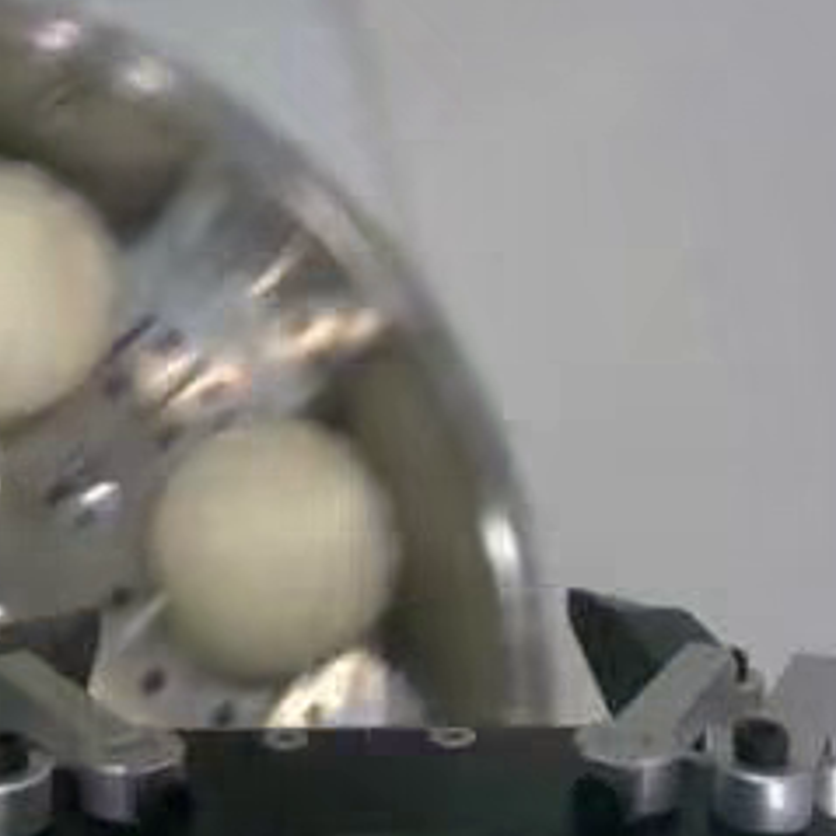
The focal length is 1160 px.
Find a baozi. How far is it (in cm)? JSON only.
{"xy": [274, 543], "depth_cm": 32.2}
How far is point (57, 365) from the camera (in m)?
0.323
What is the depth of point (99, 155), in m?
0.357
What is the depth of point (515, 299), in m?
0.625
